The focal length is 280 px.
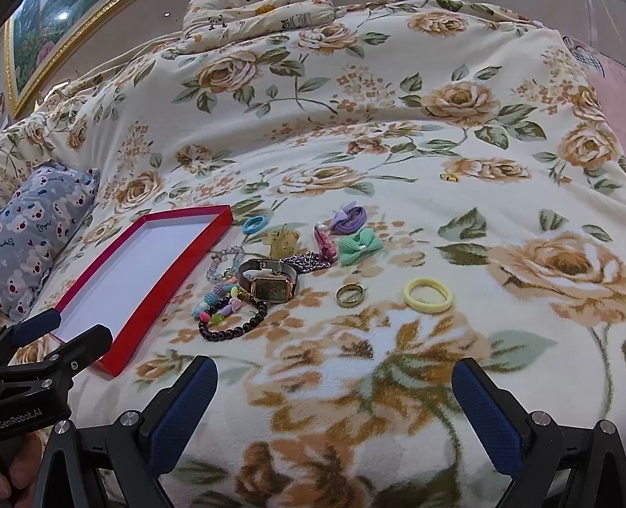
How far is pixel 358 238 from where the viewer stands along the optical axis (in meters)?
0.280

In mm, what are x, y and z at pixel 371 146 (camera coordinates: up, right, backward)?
(213, 111, -518)

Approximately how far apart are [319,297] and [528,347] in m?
0.165

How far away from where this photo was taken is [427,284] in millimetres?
208

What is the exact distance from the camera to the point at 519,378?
125mm

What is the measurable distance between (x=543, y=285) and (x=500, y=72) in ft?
1.928

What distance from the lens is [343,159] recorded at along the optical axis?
0.490 meters

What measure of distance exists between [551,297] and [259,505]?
0.248 metres

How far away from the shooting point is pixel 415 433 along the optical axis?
12.2 centimetres

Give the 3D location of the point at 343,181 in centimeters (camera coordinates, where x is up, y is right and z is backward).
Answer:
(10.9, 4.4, -41.0)

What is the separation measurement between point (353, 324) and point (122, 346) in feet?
0.685

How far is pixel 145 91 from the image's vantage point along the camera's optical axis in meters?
0.577

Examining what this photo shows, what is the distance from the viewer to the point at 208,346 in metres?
0.205

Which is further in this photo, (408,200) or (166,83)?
(166,83)

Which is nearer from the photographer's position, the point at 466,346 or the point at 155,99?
the point at 466,346

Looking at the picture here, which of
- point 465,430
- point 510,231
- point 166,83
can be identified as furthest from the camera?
point 166,83

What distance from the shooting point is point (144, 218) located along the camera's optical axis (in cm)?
45.5

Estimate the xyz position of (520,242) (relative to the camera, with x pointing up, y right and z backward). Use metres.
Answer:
(0.016, 0.203, -0.224)

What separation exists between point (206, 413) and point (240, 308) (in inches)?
4.12

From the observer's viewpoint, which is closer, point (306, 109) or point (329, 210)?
point (329, 210)

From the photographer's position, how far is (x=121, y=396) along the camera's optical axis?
0.171 m

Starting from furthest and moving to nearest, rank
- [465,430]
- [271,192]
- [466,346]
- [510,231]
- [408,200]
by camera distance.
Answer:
[271,192] > [408,200] > [510,231] > [466,346] > [465,430]

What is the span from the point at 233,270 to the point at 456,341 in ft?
0.733
